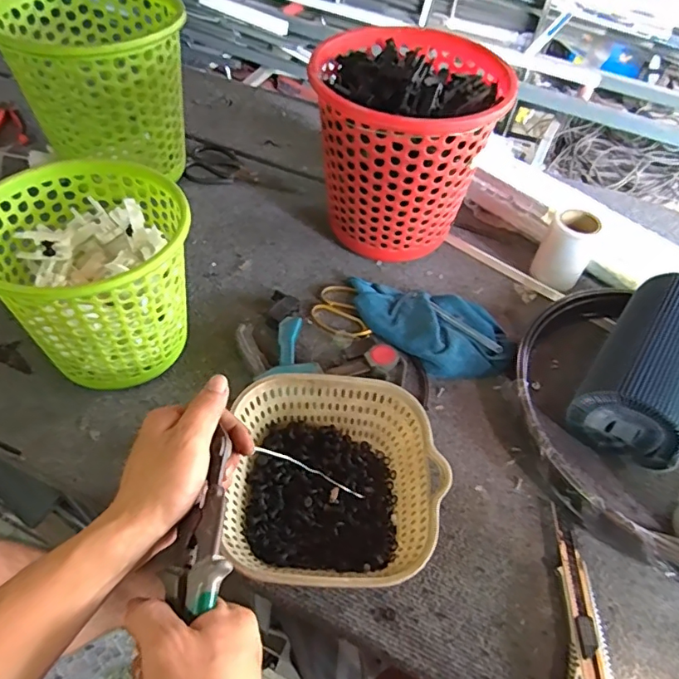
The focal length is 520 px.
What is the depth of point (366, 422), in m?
0.45
